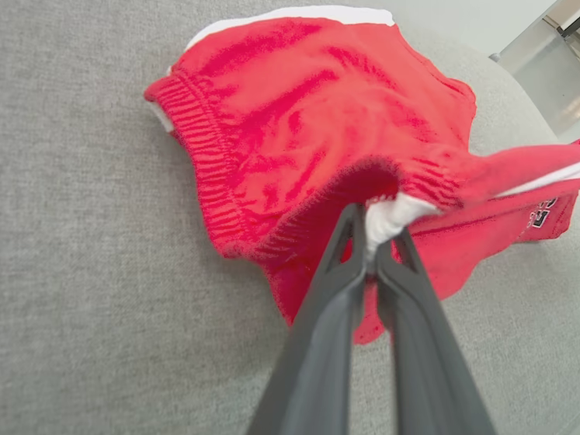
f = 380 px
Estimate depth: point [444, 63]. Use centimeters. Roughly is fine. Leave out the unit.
42
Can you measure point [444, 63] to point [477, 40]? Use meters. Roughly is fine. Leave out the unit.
0.72
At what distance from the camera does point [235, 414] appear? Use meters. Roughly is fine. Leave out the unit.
0.16
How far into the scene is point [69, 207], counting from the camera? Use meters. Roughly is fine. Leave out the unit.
0.16
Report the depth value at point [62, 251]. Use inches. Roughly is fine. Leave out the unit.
6
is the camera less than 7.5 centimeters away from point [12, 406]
No.
